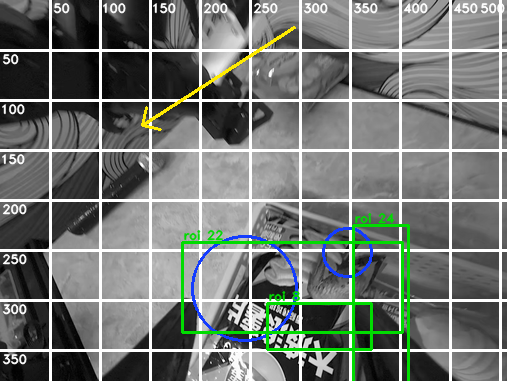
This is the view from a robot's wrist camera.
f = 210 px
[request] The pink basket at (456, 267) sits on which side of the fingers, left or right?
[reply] Right.
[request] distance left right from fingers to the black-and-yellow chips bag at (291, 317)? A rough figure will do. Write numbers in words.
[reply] Two centimetres to the right.
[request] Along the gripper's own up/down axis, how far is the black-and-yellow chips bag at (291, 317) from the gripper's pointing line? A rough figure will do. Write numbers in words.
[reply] Eleven centimetres down.
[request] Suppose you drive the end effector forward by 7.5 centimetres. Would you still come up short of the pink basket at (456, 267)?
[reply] Yes.
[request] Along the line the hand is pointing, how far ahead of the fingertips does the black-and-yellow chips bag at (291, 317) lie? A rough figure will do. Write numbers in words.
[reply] Seven centimetres.
